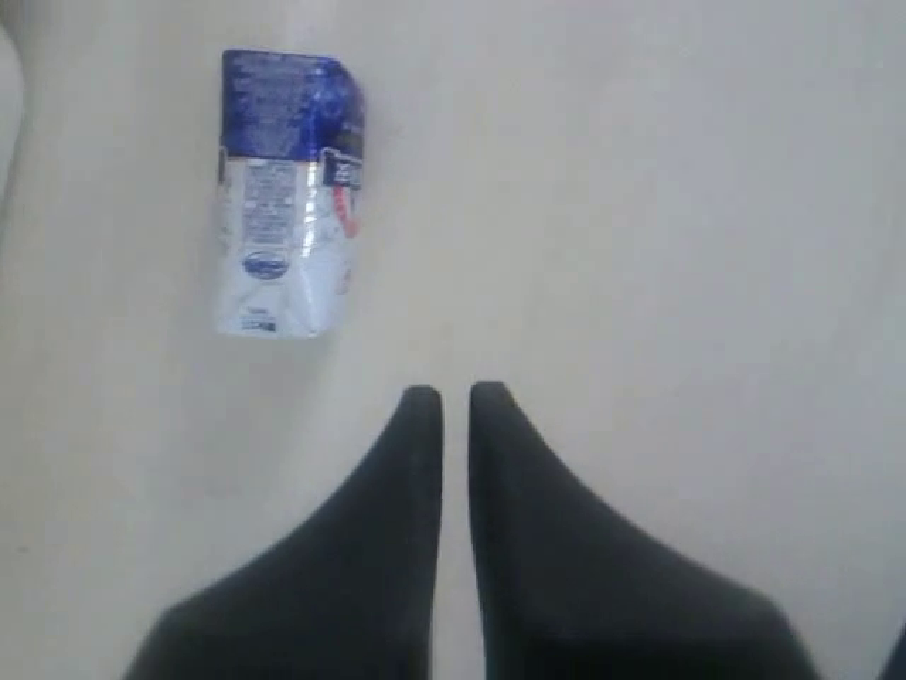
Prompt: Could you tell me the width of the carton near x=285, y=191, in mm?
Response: 50 mm

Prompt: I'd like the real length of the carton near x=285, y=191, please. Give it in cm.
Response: 9.9 cm

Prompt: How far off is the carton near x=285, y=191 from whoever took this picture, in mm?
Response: 249 mm

